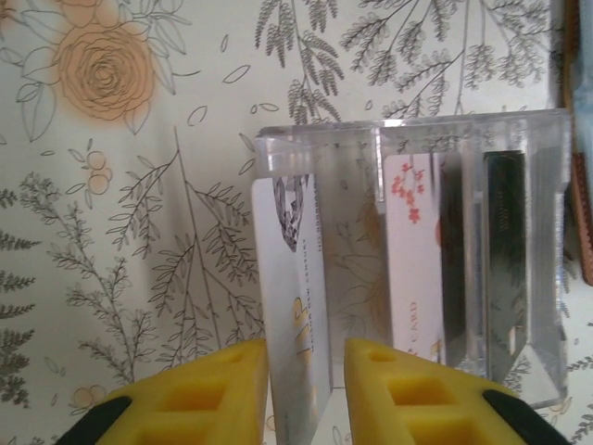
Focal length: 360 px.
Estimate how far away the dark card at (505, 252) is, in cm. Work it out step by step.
Actual size ≈ 8.4 cm
Opposite edges: (503, 151), (508, 369)
Apparent size = √((508 − 503)² + (369 − 151)²) = 218 px
Distance from the camera = focal length × actual size / apparent size = 360 × 8.4 / 218 = 13.9 cm
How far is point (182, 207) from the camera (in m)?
0.163
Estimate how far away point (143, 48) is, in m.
0.154
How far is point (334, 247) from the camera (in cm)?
16.6
